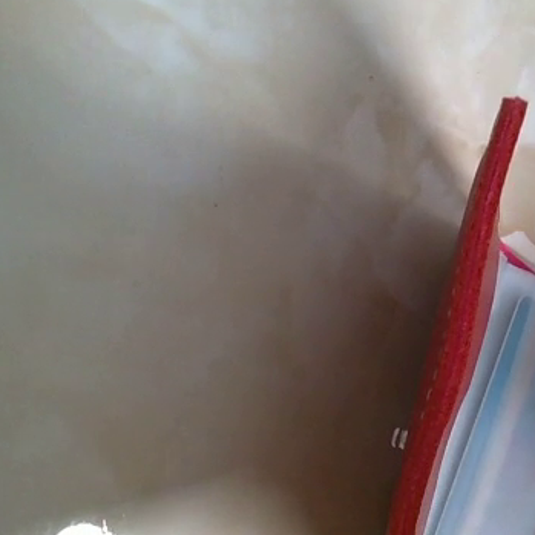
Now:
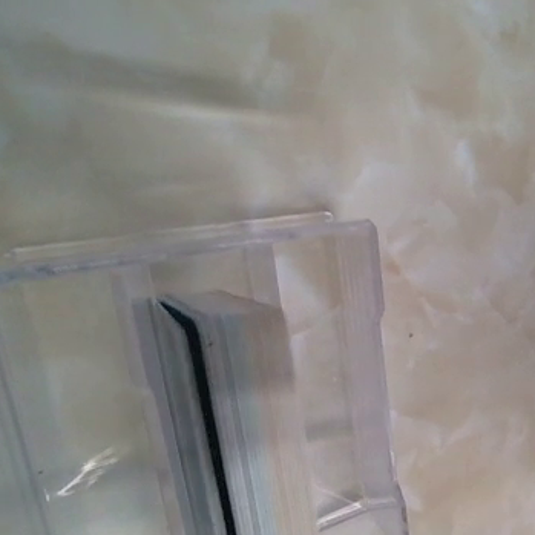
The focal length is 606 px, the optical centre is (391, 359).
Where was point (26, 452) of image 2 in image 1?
out of view
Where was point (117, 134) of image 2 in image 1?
out of view
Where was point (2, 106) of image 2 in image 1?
out of view
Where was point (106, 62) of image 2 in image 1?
out of view
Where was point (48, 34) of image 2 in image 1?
out of view
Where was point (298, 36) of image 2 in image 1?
out of view
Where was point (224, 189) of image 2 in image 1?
out of view
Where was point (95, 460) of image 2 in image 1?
out of view
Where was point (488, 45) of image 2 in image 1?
out of view
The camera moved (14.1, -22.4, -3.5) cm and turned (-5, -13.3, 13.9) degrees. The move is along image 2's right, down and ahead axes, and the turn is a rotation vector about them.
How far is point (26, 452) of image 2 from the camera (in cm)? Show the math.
In image 1: out of view, so can't triangulate
Estimated depth ~ 15.2 cm
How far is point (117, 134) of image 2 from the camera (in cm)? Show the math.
In image 1: out of view, so can't triangulate
Estimated depth ~ 15.4 cm
